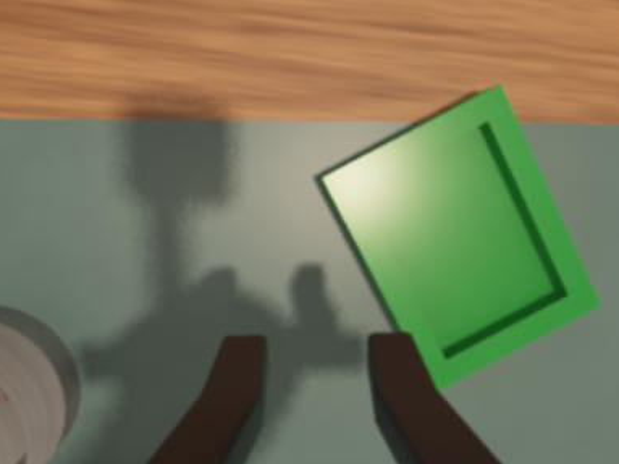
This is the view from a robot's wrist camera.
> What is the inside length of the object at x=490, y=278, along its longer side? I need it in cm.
6.8
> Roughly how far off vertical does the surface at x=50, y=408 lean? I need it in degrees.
0
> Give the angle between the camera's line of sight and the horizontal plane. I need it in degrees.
82
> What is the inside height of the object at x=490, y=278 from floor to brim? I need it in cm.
0.8
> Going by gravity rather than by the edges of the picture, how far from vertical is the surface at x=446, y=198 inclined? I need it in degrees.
90
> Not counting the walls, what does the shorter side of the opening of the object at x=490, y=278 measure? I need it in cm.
4.9
